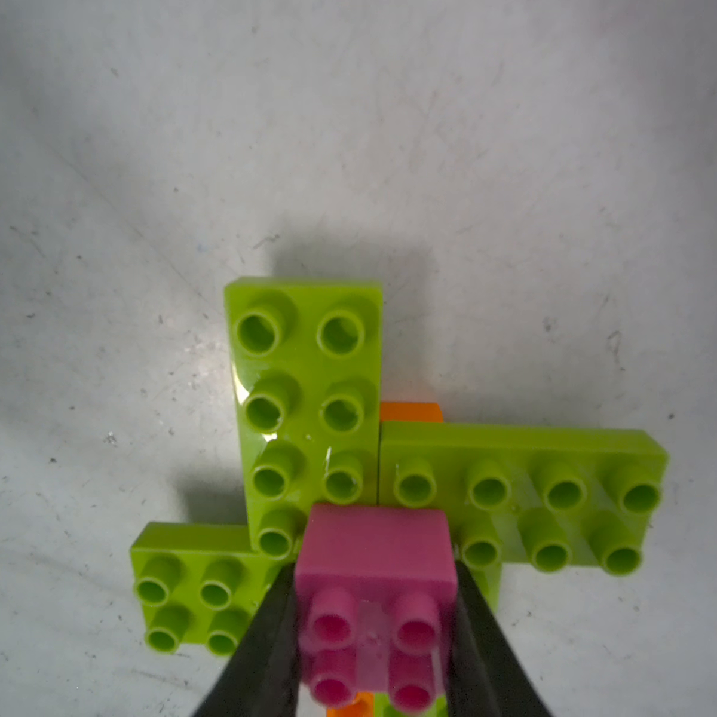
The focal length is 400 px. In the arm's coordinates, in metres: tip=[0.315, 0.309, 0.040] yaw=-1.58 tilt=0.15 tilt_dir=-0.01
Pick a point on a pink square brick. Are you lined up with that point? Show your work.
Pink square brick: pixel (377, 559)
Going straight down, the gripper lands at: (381, 588)
Gap right in the image ≈ 0.000 m
Gap up in the image ≈ 0.018 m
Image right, in the arm's axes = (cos(yaw), sin(yaw)) = (cos(-1.58), sin(-1.58)) = (-0.009, -1.000)
Image up, in the arm's axes = (-sin(yaw), cos(yaw)) = (1.000, -0.009)
Move = gap right * image right + gap up * image up = 0.000 * (-0.009, -1.000) + 0.018 * (1.000, -0.009) = (0.018, 0.000) m
Goal = tip + move = (0.315, 0.309) + (0.018, 0.000) = (0.333, 0.309) m
Distance to move = sqrt(0.018^2 + 0.000^2) = 0.018 m
Lined up (within 0.02 m)? 0.018 < 0.02, so yes
